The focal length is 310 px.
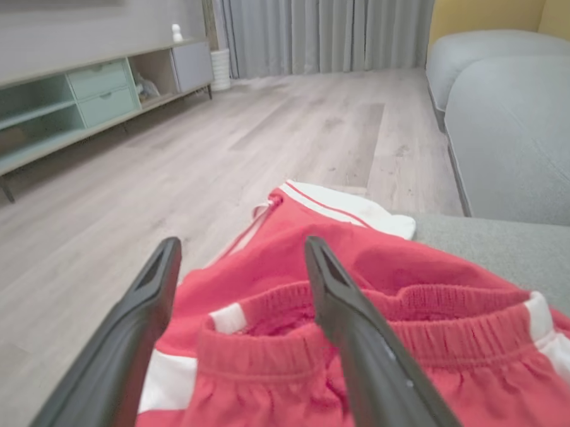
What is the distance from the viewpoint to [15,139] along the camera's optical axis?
1.47 m

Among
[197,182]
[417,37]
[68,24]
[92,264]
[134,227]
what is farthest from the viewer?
[417,37]

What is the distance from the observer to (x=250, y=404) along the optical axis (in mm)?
112

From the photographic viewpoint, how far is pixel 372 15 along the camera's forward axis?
3127mm

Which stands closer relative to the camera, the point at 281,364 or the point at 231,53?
the point at 281,364

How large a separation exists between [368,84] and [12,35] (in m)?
2.51

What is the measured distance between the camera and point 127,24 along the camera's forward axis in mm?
2191

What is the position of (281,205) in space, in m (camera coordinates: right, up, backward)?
(-0.004, 0.008, -0.311)

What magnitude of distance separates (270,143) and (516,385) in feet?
5.40

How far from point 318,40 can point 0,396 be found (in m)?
3.70

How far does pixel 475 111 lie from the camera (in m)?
0.94

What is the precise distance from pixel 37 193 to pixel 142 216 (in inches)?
29.22

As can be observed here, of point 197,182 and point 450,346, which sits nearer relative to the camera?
point 450,346

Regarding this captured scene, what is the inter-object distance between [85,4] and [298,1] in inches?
83.86

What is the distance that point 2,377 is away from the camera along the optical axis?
569 millimetres

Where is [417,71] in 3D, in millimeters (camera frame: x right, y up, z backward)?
(1199, 1298, -3006)

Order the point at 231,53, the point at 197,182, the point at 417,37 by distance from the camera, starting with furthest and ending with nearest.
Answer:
the point at 231,53, the point at 417,37, the point at 197,182

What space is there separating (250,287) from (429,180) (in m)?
1.17

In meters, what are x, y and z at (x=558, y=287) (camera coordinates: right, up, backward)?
(0.198, -0.054, -0.241)

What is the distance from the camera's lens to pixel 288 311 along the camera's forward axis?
163 millimetres

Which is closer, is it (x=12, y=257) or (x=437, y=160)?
(x=12, y=257)

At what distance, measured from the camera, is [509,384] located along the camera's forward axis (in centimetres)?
11.0

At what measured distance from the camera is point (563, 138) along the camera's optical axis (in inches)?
22.06
